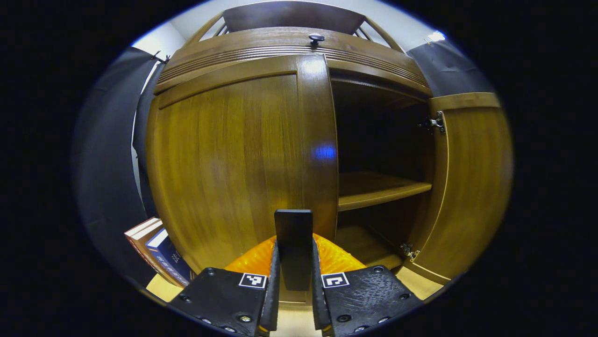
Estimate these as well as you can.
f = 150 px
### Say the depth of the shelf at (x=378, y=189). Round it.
25 cm

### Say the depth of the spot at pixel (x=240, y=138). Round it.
14 cm

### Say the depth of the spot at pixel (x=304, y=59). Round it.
12 cm

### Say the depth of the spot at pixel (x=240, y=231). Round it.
16 cm

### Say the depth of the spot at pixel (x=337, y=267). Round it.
7 cm

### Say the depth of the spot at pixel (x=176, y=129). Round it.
14 cm

